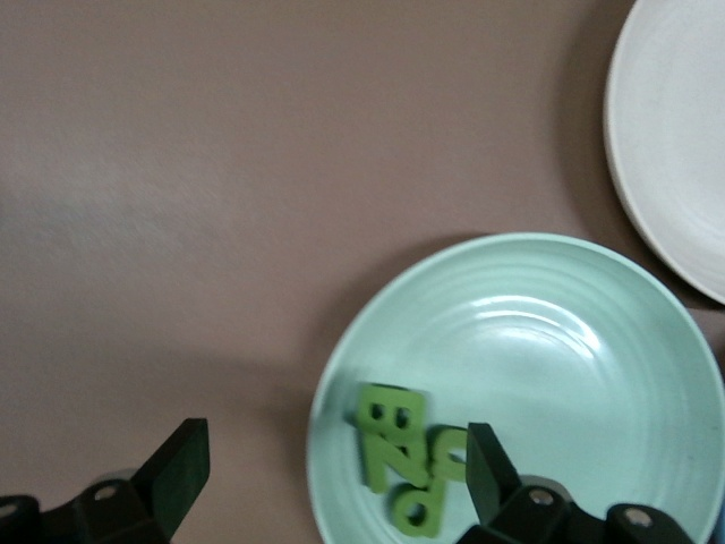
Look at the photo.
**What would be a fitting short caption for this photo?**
Green letters on a pale green plate

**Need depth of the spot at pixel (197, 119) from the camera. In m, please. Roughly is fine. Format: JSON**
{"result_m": 0.21}

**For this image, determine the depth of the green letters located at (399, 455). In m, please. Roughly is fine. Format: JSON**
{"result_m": 0.21}

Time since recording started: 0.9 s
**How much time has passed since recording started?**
0.9 s

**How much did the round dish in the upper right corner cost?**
Can't tell from the photo

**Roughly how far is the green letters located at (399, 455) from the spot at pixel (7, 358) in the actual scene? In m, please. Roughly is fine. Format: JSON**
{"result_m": 0.19}

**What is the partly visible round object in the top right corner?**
A white plate

